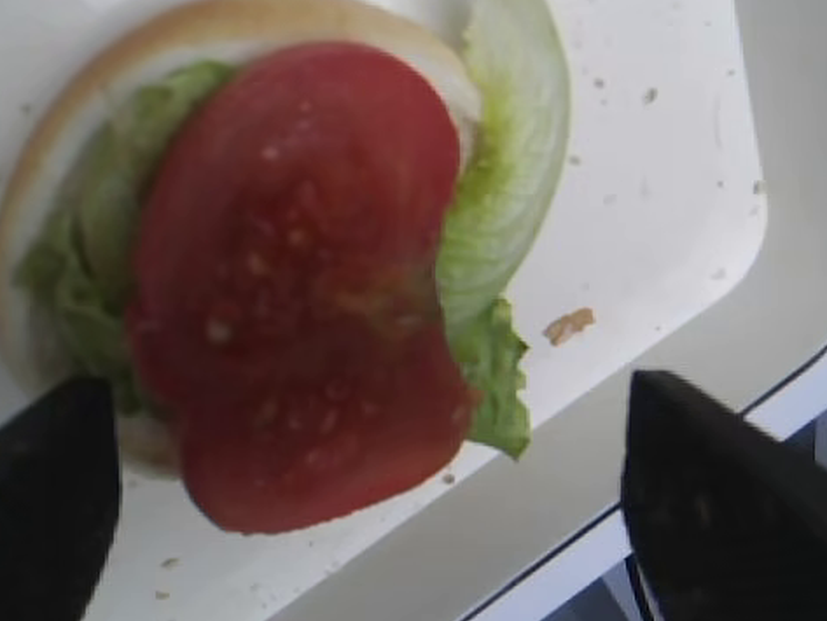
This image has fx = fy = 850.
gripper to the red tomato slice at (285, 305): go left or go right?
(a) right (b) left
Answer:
(b)
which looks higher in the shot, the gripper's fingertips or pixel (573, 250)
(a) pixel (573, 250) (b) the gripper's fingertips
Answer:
(a)
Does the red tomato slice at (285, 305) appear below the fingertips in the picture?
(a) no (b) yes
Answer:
(a)
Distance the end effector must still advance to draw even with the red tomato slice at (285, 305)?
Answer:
1.8 centimetres.
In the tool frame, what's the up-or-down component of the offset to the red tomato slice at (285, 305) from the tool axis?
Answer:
Up by 1.2 centimetres.
